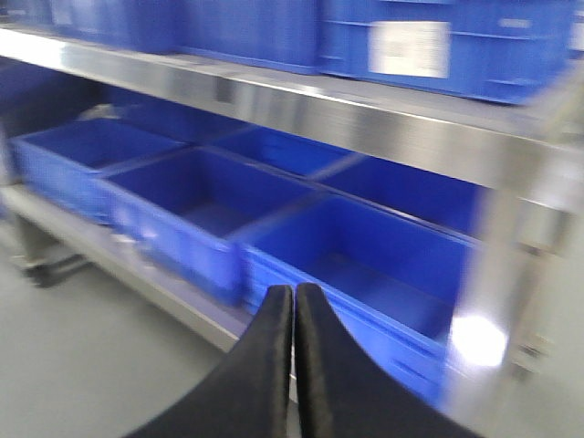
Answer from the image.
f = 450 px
From the camera's viewpoint, the farther of pixel 336,213 and pixel 313,159 is pixel 313,159.
In camera coordinates, pixel 541,85 has a depth of 59.7 cm.
Of pixel 401,283 and pixel 201,347, the one sitting further away is pixel 201,347.
Seen from the camera, pixel 460,224 lies at a depth of 116.1 cm.
The distance from the camera to pixel 479,404 is 57.4 cm.
